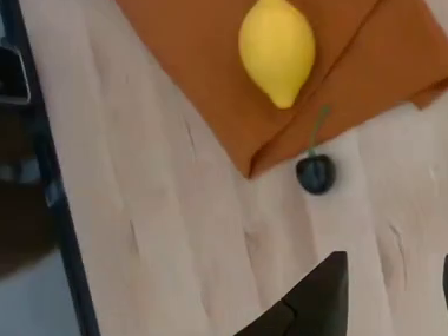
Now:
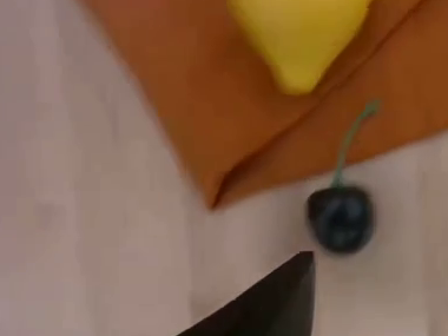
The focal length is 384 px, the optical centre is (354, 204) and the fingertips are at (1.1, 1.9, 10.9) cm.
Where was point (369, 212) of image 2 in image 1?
[330, 169]
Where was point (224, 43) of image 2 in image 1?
[241, 85]
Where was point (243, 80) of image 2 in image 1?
[254, 104]
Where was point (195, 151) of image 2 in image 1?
[234, 147]
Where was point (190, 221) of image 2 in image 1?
[237, 186]
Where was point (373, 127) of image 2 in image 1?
[328, 122]
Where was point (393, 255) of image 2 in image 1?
[348, 192]
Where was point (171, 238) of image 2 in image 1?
[228, 198]
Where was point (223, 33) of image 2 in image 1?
[241, 80]
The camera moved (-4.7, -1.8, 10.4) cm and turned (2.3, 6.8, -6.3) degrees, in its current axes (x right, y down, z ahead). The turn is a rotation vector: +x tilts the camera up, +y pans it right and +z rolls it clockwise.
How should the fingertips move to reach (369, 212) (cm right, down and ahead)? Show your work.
Same point in image 1: (330, 169)
Lens distortion: small
Without the rotation = (330, 169) rotated by (-2.3, -6.8, 6.3) degrees = (287, 179)
Shift in x = 287 − 369 = -82 px
Pixels from centre = 287 − 354 = -67 px
Depth = (focal length × move right − pixels from centre × move ahead) ÷ shift = (384 × (-4.7) − (-67) × 10.4) ÷ (-82) = (-1804.8 − (-696.8)) ÷ (-82) = -1108 ÷ (-82) = 13.5 cm
Right of the camera = (x − centre x) × depth ÷ focal length = (369 − 354) × 13.5 ÷ 384 = 0.5 cm
Down from the camera = (y − centre y) × depth ÷ focal length = (212 − 204) × 13.5 ÷ 384 = 0.3 cm
From the fingertips = (right, down, depth) − fingertips = (0.5, 0.3, 13.5) − (1.1, 1.9, 10.9) = (-0.6, -1.6, 2.6) cm
If I closed now, would that point be between the fingertips? no
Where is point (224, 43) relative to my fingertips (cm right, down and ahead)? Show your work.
Same point in image 1: (241, 85)
Lens distortion: small
Without the rotation = (241, 85) rotated by (-2.3, -6.8, 6.3) degrees = (205, 83)
Shift in y = 83 − 43 = 40 px
Pixels from centre = 83 − 204 = -121 px
Depth = (focal length × move down − pixels from centre × move ahead) ÷ shift = (384 × (-1.8) − (-121) × 10.4) ÷ 40 = (-691.2 − (-1258.4)) ÷ 40 = 567.2 ÷ 40 = 14.2 cm
Right of the camera = (x − centre x) × depth ÷ focal length = (224 − 354) × 14.2 ÷ 384 = -4.8 cm
Down from the camera = (y − centre y) × depth ÷ focal length = (43 − 204) × 14.2 ÷ 384 = -6.0 cm
From the fingertips = (right, down, depth) − fingertips = (-4.8, -6.0, 14.2) − (1.1, 1.9, 10.9) = (-5.9, -7.9, 3.3) cm
If I closed now, would that point be between the fingertips? no
